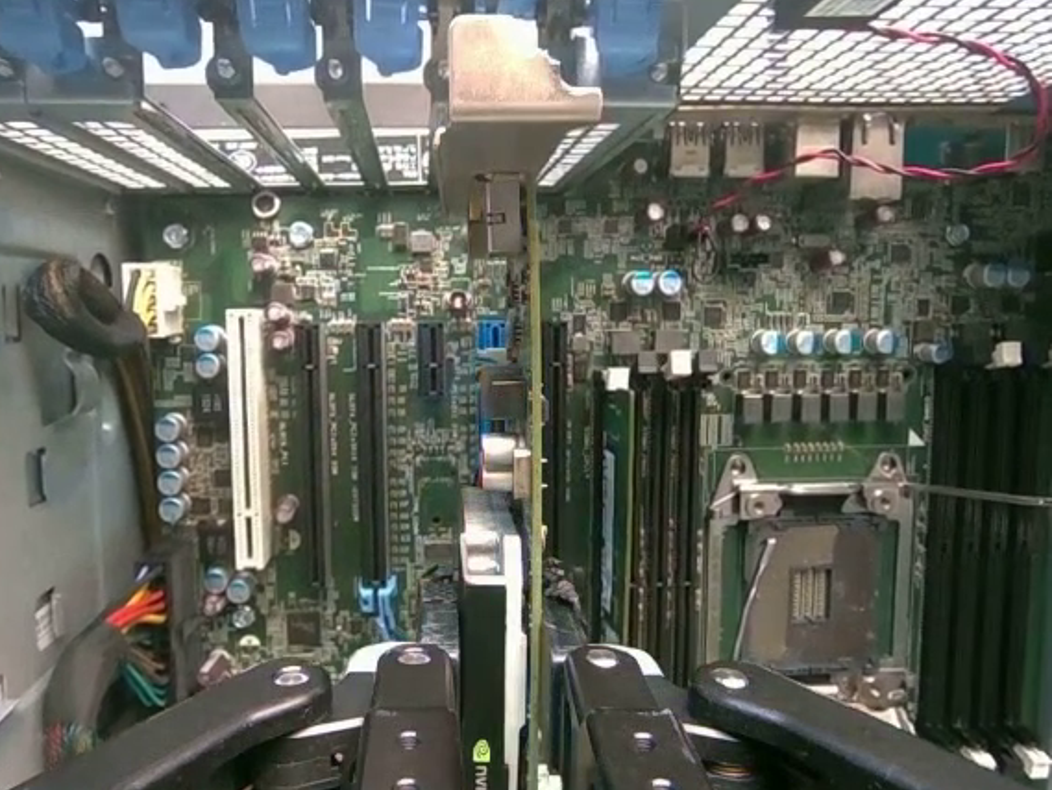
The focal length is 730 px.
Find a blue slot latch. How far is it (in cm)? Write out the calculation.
Position in the image: (278, 19)
Edge pixels: (243, 31), (310, 20)
Size in pixels = √((310 - 243)² + (31 - 20)²) = 68 px
Actual size ≈ 1.2 cm
Depth = focal length · actual size / size in pixels = 730 · 1.2 / 68 = 12.9 cm
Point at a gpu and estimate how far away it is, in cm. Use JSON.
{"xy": [490, 665], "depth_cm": 12.4}
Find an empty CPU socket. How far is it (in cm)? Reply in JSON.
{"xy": [810, 570], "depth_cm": 26.2}
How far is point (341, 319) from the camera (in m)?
0.25
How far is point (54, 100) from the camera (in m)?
0.13
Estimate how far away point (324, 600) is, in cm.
25.5
